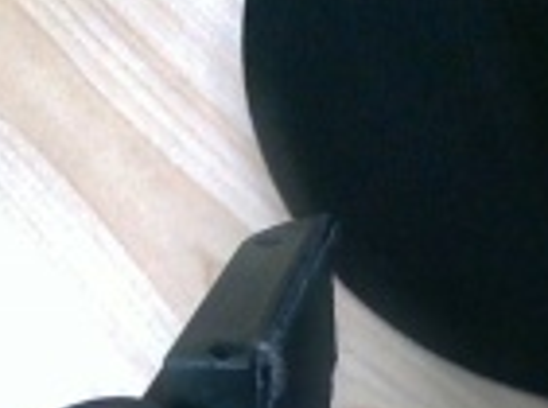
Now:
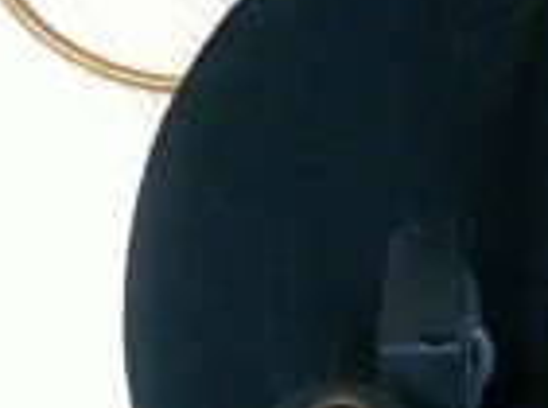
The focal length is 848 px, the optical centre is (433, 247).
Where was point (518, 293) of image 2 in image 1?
moved
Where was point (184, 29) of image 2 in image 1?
out of view
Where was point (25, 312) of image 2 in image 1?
[28, 57]
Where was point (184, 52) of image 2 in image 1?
out of view
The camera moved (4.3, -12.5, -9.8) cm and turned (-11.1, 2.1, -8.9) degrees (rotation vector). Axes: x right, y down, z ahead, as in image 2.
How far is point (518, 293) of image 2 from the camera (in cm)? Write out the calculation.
Same point in image 1: it moved, so can't triangulate
Depth: about 9.5 cm
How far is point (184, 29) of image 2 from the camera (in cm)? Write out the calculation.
Same point in image 1: out of view, so can't triangulate
Depth: about 30.6 cm
